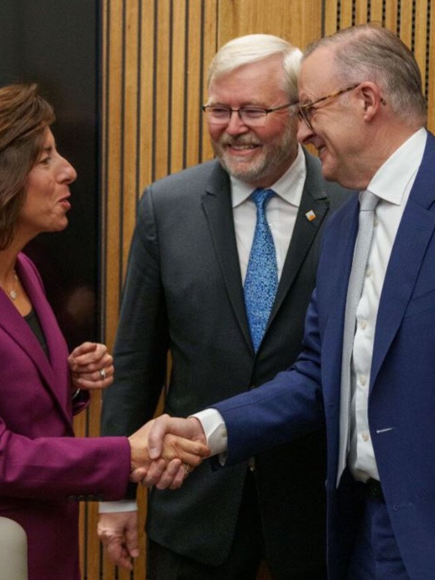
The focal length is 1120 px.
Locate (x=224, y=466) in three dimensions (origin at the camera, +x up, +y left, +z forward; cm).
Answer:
(-43, -2, 275)

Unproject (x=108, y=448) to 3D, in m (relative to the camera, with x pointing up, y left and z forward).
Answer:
(-0.36, 0.24, 2.51)

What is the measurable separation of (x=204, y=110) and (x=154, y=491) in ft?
3.50

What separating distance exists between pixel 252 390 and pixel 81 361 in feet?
1.42

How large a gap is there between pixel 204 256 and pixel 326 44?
0.69m

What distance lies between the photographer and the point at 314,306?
272 cm

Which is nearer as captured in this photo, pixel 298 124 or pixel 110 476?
pixel 110 476

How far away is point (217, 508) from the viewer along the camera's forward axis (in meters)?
2.95

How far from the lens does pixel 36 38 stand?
3.38 m

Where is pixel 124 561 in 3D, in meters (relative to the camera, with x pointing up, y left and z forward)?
(-0.73, 0.25, 3.01)

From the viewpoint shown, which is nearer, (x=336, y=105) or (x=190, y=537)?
(x=336, y=105)

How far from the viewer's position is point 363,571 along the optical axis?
2.51 metres

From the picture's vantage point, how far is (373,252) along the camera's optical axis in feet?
8.08

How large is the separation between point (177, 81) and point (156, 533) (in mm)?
1361

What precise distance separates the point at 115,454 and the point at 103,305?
1.08 meters

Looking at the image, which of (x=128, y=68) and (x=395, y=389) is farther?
(x=128, y=68)

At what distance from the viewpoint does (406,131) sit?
8.11ft

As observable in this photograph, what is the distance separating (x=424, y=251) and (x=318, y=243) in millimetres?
683

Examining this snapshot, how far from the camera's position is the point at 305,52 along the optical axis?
2.63m

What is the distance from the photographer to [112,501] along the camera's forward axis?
116 inches

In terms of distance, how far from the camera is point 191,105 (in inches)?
136
